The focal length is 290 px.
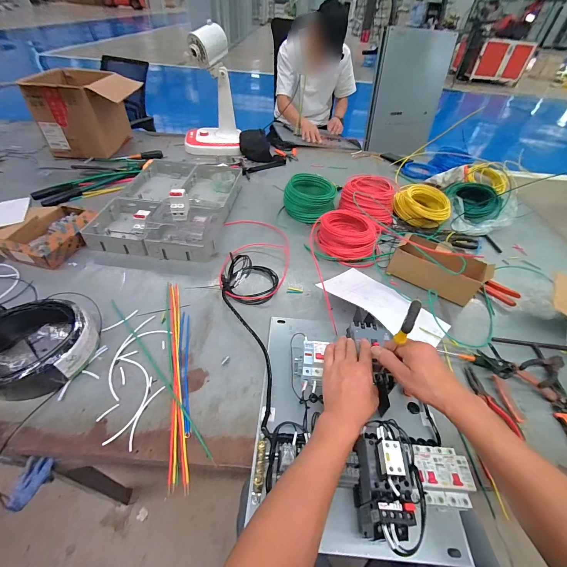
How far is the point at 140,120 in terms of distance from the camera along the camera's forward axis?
6.094 feet

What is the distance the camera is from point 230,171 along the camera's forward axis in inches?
43.51

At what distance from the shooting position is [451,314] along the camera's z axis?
29.56 inches

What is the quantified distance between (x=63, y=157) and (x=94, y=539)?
136.2 centimetres

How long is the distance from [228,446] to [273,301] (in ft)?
1.131

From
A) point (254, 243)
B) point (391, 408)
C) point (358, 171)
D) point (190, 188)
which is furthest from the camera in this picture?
point (358, 171)

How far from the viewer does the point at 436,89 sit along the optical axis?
2.214m

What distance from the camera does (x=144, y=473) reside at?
95.8cm

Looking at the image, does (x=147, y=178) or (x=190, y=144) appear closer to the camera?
(x=147, y=178)

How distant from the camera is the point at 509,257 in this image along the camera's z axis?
933 mm

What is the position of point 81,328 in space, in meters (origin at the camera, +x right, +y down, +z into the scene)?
(-0.392, 0.087, 0.561)

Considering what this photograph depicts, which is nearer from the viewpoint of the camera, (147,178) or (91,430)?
(91,430)

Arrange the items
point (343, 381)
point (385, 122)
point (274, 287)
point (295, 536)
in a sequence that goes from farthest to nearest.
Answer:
point (385, 122) > point (274, 287) > point (343, 381) > point (295, 536)

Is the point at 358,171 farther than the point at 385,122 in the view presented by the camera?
No

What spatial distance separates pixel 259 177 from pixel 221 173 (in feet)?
0.583

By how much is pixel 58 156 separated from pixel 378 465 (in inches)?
59.75

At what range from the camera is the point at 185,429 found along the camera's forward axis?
0.504 meters

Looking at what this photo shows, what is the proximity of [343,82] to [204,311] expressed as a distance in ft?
5.843

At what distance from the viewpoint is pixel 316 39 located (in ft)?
5.143

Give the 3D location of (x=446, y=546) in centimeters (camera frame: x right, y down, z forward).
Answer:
(23.6, 38.1, 41.9)

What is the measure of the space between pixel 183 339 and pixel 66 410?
230 millimetres

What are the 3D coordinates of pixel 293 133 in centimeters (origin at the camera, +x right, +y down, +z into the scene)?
(5.9, -85.8, 165.6)

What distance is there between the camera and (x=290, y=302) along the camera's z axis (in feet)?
2.421
